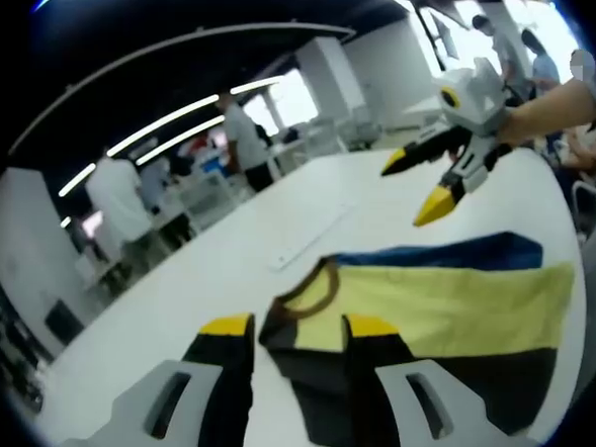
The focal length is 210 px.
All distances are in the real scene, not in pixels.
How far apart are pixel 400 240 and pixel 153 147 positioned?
5.764 metres

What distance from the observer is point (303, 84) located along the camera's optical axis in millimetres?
4137

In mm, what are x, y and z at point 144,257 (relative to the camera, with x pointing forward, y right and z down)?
(1480, -1308, 284)

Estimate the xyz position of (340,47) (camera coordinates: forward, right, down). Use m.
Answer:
(3.342, 0.893, -3.713)

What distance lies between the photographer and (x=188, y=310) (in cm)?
42.8

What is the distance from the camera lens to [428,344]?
0.180 m

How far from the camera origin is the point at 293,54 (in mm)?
3622

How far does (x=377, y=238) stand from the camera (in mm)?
404

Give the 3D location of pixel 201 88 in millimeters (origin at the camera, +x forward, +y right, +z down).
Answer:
(3466, -1961, -2772)

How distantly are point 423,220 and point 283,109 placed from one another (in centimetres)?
548.6

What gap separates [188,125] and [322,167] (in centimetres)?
496.2

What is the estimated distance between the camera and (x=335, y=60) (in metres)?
3.344

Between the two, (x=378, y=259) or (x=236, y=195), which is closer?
(x=378, y=259)

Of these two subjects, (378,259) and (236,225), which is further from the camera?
(236,225)

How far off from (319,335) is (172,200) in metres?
1.983

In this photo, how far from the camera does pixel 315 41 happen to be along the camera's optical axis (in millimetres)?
3111

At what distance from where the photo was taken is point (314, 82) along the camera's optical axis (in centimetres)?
379.4

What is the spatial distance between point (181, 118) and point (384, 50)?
192.31 inches

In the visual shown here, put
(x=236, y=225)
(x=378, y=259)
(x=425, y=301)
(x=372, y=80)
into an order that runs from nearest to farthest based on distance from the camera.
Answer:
(x=425, y=301) < (x=378, y=259) < (x=236, y=225) < (x=372, y=80)

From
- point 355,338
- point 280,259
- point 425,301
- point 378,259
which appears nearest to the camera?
point 355,338

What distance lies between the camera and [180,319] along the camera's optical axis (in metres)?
0.410

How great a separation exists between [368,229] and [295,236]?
0.186m

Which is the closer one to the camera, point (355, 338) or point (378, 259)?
point (355, 338)
